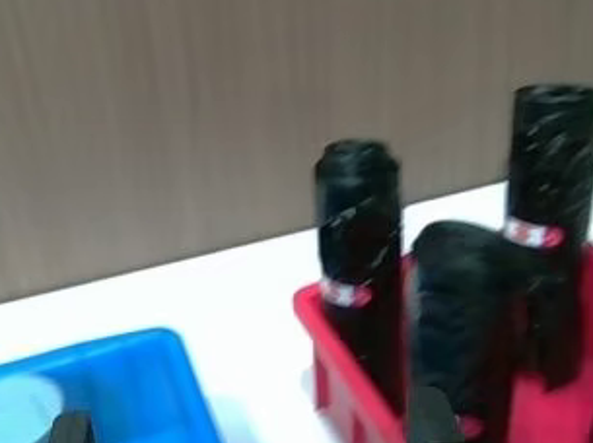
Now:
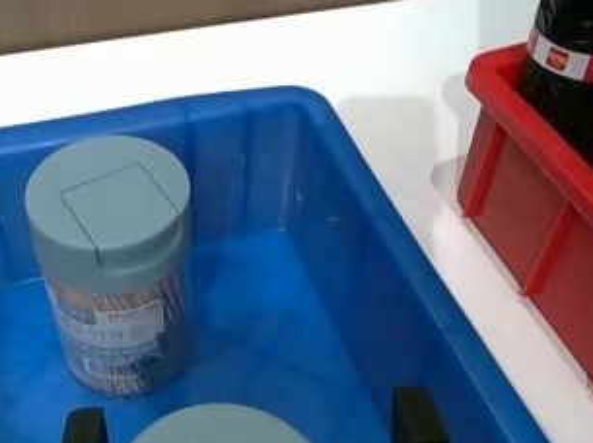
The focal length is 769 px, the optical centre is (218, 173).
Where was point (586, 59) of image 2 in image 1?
[351, 289]
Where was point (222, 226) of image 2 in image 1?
[124, 433]
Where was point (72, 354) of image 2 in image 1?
out of view
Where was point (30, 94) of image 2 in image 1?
out of view
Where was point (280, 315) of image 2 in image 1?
out of view
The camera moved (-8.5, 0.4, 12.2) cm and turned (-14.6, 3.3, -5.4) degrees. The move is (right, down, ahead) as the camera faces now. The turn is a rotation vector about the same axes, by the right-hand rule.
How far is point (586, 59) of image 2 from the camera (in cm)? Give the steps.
Same point in image 1: (351, 289)
Lens distortion: small
Without the rotation = (351, 289) rotated by (14.6, -3.3, 5.4) degrees = (303, 102)
Disparity in x = 303 - 586 = -283 px
Pixels from centre = 303 - 218 = 85 px
Depth = (focal length · move right - pixels from centre · move ahead) / disparity = (769 · (-8.5) - 85 · 12.2) / (-283) = (-6536.5 - 1037) / (-283) = -7573.5 / (-283) = 26.8 cm
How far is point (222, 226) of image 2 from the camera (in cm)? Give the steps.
Same point in image 1: (124, 433)
Lens distortion: small
Without the rotation = (124, 433) rotated by (14.6, -3.3, 5.4) degrees = (70, 218)
Disparity in x = 70 - 222 = -152 px
Pixels from centre = 70 - 218 = -148 px
Depth = (focal length · move right - pixels from centre · move ahead) / disparity = (769 · (-8.5) - (-148) · 12.2) / (-152) = (-6536.5 - (-1805.6)) / (-152) = -4730.9 / (-152) = 31.1 cm
